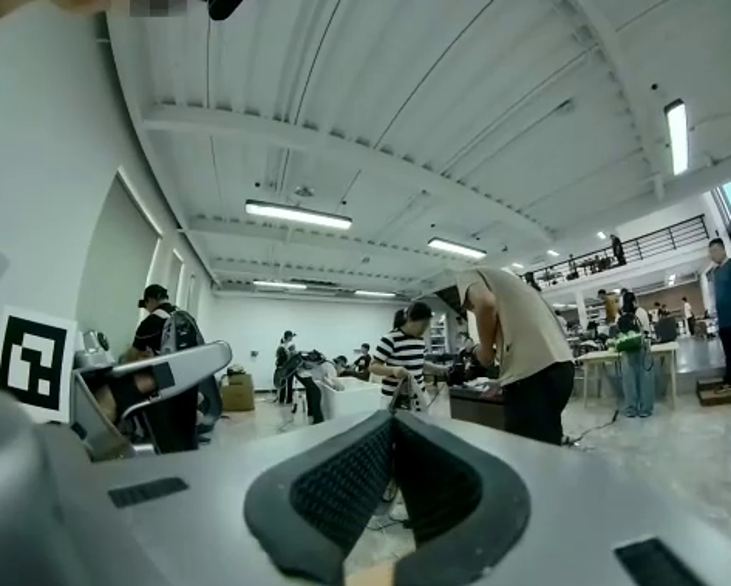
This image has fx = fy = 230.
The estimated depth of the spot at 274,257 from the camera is 4.60 m.
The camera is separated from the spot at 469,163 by 2.09 m.
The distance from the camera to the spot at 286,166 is 2.19 m.
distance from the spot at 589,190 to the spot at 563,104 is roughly 1.67 m
